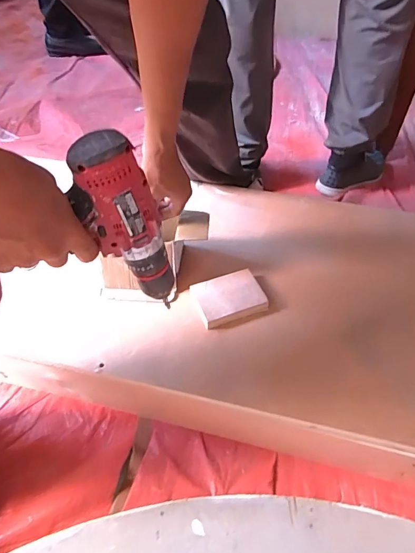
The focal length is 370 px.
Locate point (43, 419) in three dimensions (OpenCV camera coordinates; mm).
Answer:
(-248, 218, 576)

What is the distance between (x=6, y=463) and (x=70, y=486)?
10.2 centimetres

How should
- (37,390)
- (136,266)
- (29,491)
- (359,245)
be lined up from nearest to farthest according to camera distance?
(136,266) < (29,491) < (37,390) < (359,245)

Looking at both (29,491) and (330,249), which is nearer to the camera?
(29,491)

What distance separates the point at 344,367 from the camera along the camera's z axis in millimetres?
561

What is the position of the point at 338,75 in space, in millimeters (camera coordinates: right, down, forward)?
(291, -445, 825)

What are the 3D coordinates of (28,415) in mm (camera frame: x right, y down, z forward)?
(-273, 213, 580)

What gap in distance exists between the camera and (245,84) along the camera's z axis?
30.24 inches

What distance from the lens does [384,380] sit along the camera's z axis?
53.8cm

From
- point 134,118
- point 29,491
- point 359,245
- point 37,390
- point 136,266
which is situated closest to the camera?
point 136,266

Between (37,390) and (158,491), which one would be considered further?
(37,390)

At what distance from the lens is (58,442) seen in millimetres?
555

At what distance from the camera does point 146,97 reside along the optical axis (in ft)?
1.41

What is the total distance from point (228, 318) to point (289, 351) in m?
0.12

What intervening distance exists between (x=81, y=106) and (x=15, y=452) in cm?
109.5

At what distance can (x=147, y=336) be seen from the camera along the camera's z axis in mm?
559

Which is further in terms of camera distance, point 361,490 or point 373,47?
point 373,47

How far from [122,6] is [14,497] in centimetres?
64.8

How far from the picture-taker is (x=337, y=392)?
1.795ft

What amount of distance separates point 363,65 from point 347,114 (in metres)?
0.10

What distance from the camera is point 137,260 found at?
15.09 inches

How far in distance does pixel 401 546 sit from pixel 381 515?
37 mm

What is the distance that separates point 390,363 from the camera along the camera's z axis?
55.0 cm
